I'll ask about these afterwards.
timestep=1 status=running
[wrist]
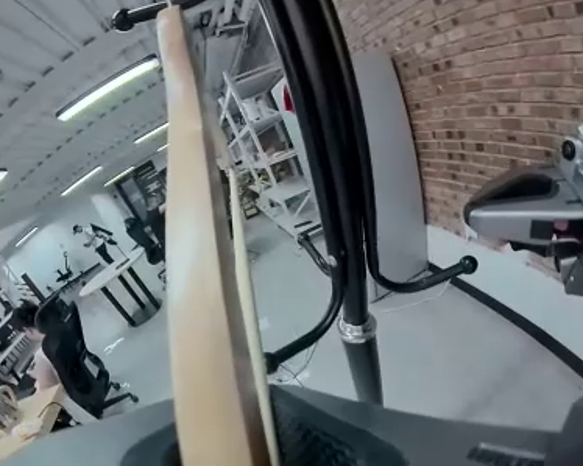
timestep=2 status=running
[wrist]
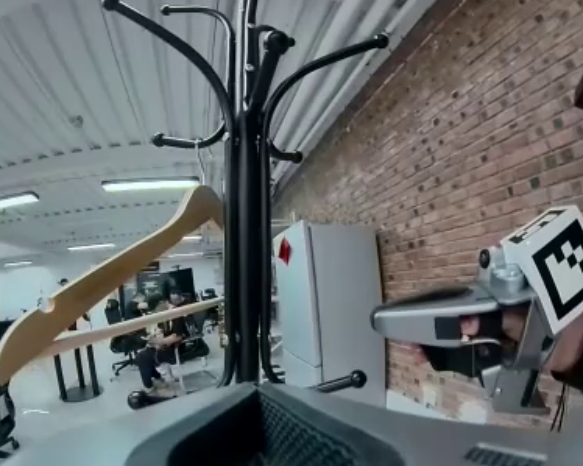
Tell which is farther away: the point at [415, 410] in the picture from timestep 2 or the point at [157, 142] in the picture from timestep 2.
The point at [415, 410] in the picture from timestep 2.

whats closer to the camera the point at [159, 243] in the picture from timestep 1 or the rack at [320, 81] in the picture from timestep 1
The rack at [320, 81] in the picture from timestep 1.

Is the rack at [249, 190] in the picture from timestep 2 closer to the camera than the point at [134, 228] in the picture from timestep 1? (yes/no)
Yes.

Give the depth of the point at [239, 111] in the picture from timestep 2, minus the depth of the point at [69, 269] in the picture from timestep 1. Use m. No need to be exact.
-3.5 m.

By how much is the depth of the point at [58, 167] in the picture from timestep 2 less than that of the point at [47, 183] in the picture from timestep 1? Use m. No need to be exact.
1.3 m.

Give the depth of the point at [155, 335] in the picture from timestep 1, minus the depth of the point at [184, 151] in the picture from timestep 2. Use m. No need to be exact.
-0.6 m.

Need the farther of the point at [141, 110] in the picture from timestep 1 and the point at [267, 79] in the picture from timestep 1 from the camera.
The point at [141, 110] in the picture from timestep 1.

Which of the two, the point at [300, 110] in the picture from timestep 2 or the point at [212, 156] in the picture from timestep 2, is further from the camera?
The point at [212, 156] in the picture from timestep 2.

